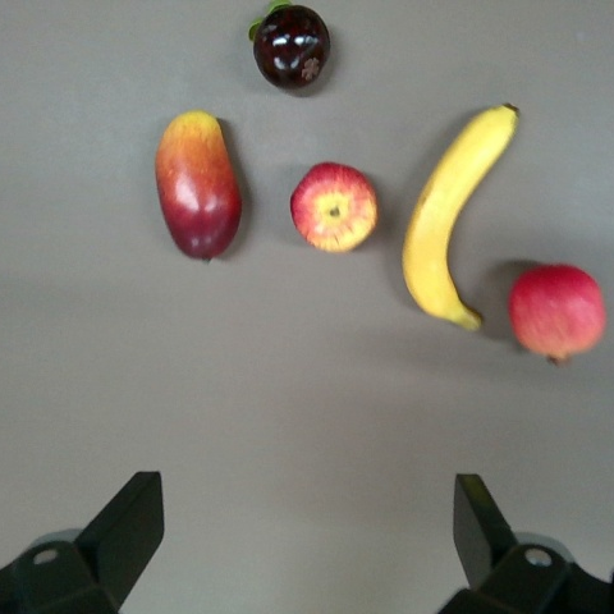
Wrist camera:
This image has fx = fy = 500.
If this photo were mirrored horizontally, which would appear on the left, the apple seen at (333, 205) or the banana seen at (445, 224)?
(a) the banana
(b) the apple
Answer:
(a)
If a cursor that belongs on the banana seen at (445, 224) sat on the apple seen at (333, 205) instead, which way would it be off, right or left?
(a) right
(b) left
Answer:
(b)
